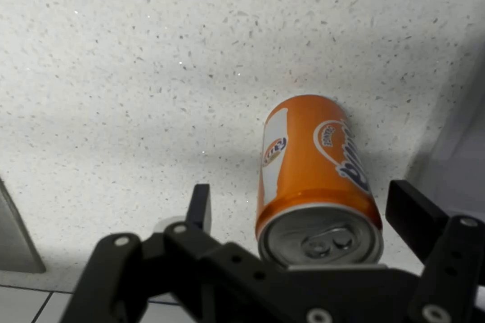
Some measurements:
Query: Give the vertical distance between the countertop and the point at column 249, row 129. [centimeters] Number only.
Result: 0.0
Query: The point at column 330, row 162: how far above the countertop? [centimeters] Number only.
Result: 7.6
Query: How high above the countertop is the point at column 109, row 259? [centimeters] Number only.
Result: 14.4
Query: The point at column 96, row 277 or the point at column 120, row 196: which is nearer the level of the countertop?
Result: point at column 120, row 196
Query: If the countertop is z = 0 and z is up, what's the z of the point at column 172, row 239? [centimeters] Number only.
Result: 13.2
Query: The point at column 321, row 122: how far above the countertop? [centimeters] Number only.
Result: 3.9
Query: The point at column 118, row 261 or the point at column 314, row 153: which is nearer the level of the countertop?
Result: point at column 314, row 153
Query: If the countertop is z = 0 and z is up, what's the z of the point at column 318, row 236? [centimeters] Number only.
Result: 10.2
